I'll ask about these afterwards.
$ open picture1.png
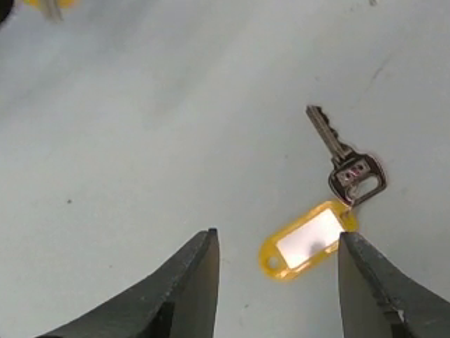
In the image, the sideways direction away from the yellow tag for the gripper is left.
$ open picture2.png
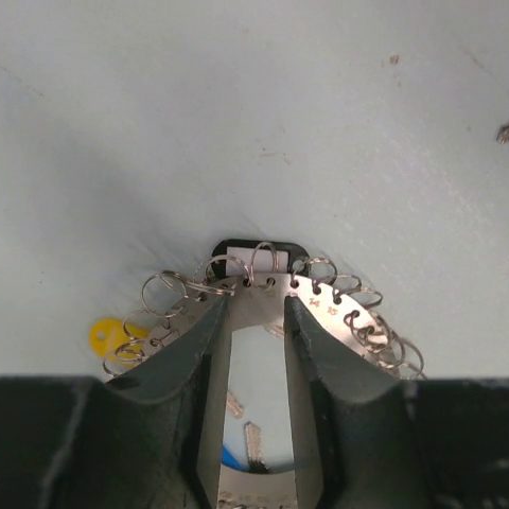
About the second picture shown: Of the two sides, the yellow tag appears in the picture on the left.
